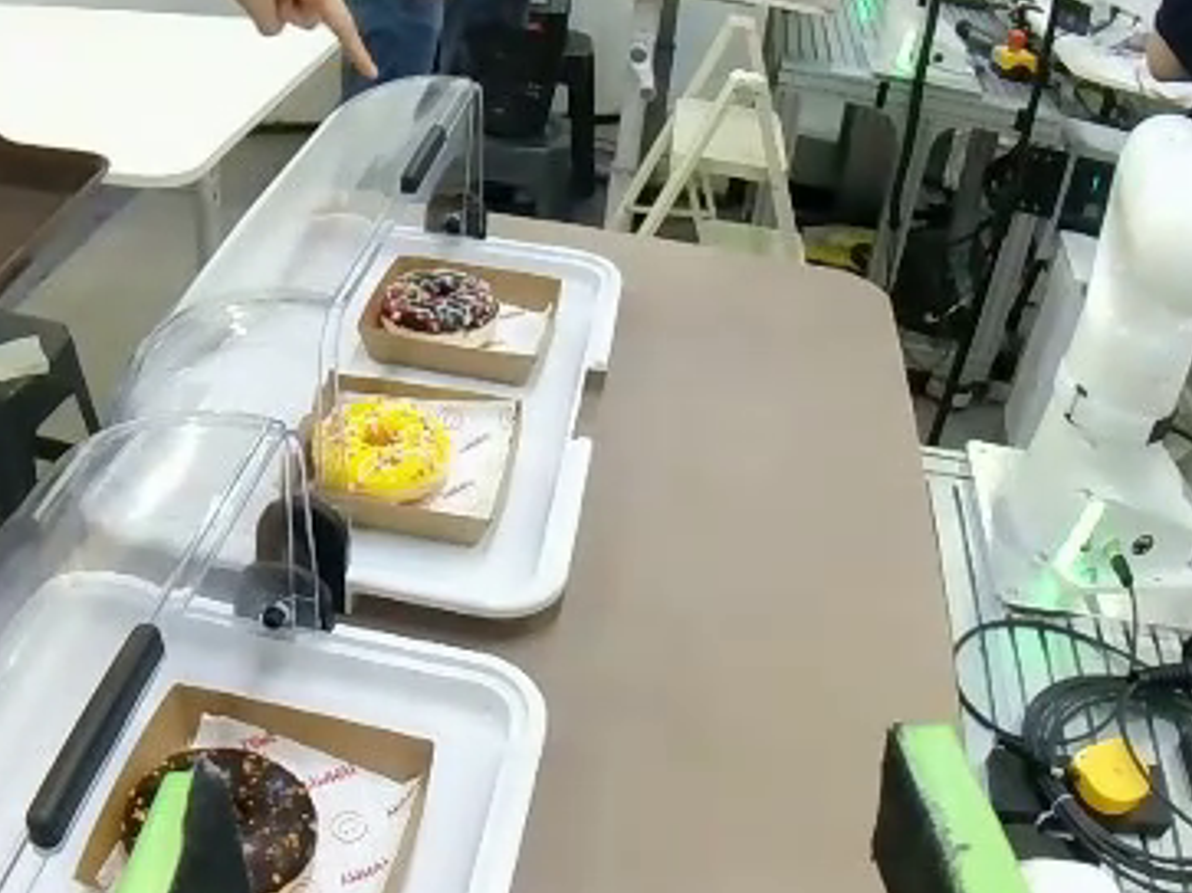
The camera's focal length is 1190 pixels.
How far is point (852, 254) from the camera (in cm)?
278.5
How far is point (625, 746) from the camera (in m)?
0.630
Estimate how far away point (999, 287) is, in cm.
255.4
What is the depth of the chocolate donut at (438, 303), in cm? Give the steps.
Physical size ≈ 9.4 cm
Opposite edges: (382, 300), (497, 300)
Apparent size = 497 - 382 = 115 px
Depth = focal length · physical size / apparent size = 1190 · 9.4 / 115 = 97.3 cm
